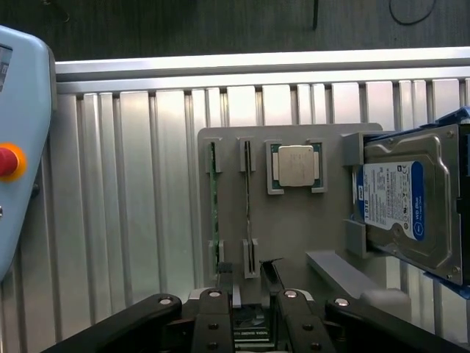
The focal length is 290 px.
[request] Ignore everything else; how wide is the square silver processor at (x=296, y=159) (cm)?
[reply] around 3.8 cm
[request] In this picture, how far from the camera is the red button at (x=12, y=163) (cm)?
[reply] around 26.6 cm
[request] Distance between the square silver processor at (x=296, y=159) and the hard drive at (x=412, y=182) please
Measure in cm.
[reply] around 11.5 cm
